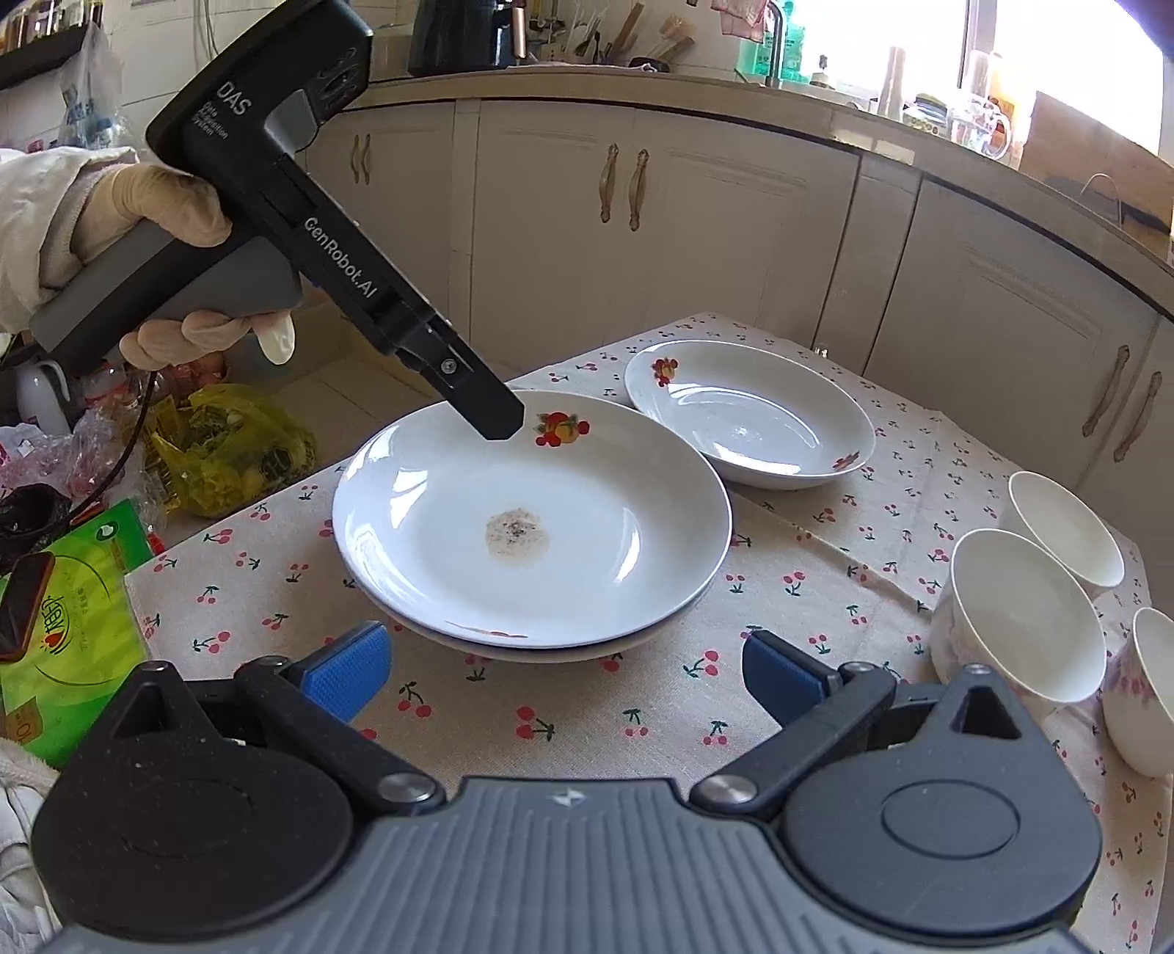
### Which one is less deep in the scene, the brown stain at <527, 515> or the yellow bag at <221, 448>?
brown stain

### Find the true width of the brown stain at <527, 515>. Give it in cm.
2.9

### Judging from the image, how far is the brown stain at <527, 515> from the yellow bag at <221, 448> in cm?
100.4

